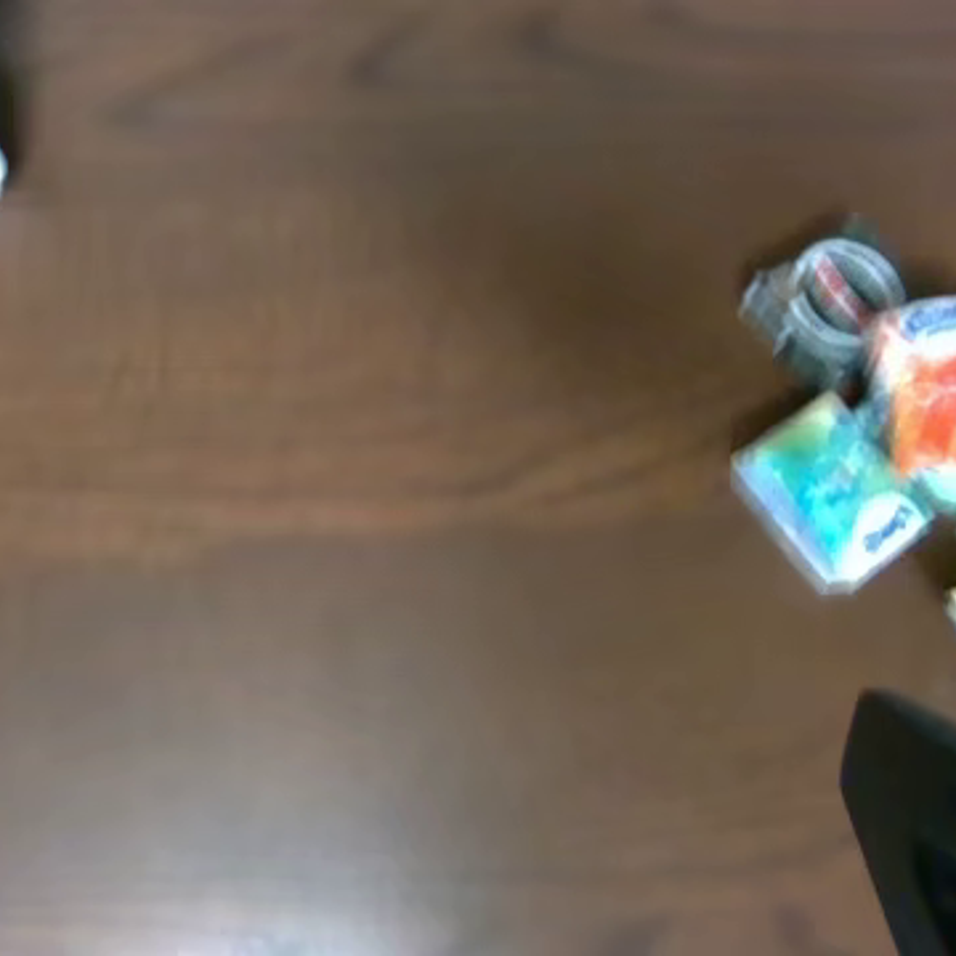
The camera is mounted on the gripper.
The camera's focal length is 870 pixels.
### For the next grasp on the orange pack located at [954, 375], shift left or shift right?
right

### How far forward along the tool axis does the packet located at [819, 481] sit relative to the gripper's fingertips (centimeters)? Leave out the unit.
27.8

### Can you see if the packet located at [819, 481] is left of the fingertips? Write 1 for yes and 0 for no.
0

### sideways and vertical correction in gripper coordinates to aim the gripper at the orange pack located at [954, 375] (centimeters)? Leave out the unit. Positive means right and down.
24.6, 4.4

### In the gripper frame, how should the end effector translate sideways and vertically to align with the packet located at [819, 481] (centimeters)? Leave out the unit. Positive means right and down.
19.4, 9.2

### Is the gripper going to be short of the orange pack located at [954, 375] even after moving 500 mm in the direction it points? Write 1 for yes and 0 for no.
0

